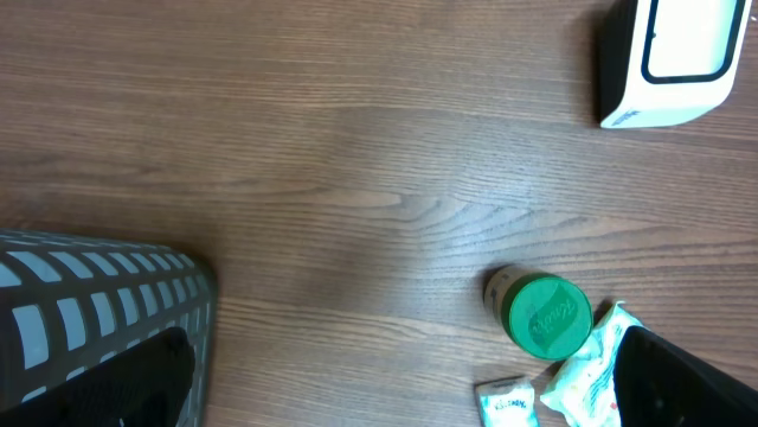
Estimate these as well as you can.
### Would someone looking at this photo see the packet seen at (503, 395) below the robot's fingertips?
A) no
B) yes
B

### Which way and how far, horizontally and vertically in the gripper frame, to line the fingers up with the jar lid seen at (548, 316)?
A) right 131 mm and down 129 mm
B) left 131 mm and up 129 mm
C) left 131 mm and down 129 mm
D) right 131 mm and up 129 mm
A

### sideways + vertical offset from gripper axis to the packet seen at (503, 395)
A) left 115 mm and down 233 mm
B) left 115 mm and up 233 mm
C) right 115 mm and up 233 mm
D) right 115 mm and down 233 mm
D

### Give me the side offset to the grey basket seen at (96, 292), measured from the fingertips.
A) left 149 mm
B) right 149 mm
A

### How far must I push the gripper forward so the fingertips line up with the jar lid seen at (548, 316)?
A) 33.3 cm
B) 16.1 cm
B

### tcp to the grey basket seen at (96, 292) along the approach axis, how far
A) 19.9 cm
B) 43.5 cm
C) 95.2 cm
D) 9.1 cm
D

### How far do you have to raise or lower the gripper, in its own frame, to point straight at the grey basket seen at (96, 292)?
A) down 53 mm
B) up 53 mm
A

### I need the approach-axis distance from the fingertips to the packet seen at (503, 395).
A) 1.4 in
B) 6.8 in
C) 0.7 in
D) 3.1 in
B

